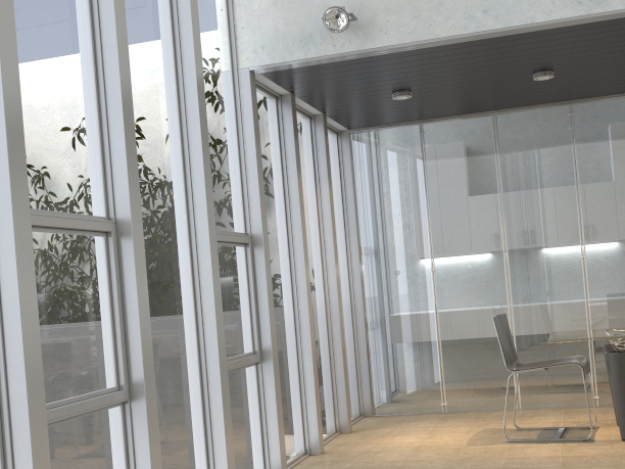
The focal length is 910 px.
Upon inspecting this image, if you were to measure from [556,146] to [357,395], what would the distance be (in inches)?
114

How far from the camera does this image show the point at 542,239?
808 cm

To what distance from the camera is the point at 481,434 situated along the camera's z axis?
22.8 ft

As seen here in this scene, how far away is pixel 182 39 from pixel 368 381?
14.2 feet

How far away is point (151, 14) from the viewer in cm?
486

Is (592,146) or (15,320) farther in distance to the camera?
(592,146)

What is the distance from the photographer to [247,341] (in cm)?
575

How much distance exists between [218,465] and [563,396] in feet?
13.4

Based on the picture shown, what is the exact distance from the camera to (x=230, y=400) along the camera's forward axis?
17.6 ft

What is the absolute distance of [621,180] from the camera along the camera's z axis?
7918 mm

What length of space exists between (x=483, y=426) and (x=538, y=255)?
5.53 feet

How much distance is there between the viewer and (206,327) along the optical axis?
499cm

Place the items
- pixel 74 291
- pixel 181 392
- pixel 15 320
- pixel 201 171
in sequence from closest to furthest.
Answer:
pixel 15 320 → pixel 74 291 → pixel 181 392 → pixel 201 171

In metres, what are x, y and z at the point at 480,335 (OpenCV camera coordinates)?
(1.53, 0.92, 8.20)

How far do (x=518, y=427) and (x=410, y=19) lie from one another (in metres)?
3.30

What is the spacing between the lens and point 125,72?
13.9ft

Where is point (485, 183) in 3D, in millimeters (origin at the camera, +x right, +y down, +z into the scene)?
(1570, -460, 8253)

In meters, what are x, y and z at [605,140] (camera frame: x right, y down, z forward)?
(2.55, -0.82, 7.96)

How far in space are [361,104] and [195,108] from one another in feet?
8.56

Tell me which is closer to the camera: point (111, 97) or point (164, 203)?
point (111, 97)

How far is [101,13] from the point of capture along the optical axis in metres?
4.21

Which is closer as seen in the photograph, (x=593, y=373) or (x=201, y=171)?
(x=201, y=171)

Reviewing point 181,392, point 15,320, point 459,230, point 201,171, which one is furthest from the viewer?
point 459,230
